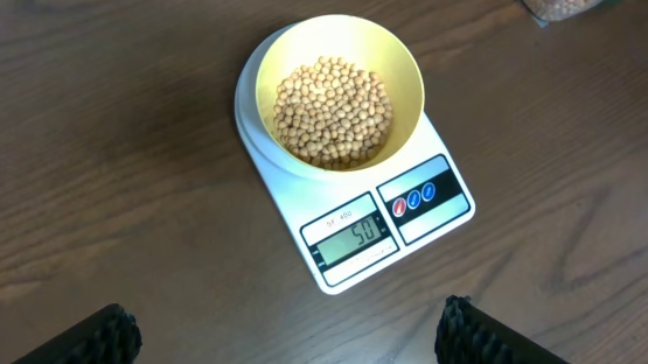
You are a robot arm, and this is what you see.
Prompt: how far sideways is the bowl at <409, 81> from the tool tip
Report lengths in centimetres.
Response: right by 9 cm

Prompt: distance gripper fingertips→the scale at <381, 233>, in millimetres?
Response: 231 mm

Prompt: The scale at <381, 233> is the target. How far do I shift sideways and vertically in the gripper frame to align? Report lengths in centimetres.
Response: right by 8 cm; down by 10 cm

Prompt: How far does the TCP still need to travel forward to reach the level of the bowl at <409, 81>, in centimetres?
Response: 22 cm

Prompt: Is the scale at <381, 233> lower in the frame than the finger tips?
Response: no

